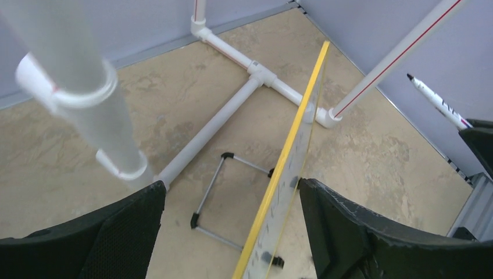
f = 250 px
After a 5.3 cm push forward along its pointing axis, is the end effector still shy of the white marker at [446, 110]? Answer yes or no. Yes.
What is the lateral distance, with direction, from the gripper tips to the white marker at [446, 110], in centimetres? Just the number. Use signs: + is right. 20.4
